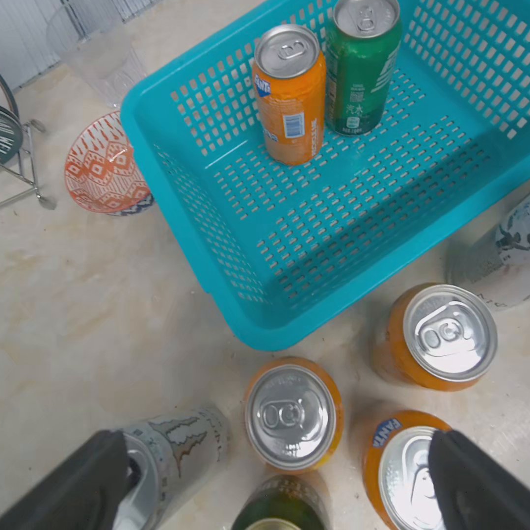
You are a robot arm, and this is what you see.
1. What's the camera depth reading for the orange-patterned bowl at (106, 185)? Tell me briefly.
Maybe 38.3 cm.
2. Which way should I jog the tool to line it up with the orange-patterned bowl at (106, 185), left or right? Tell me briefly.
Hmm, left.
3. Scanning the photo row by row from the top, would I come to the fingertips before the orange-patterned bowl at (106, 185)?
No.
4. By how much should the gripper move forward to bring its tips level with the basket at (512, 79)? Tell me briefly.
Approximately 27.6 cm.
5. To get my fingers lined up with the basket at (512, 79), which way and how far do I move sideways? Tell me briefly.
Should be 22.6 cm to the right.
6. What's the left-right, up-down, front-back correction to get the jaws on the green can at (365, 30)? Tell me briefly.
Shift 8.1 cm to the right, 11.8 cm up and 25.6 cm forward.
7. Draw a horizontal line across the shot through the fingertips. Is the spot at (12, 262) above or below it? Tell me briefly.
The spot at (12, 262) appears above the fingertips in the shot.
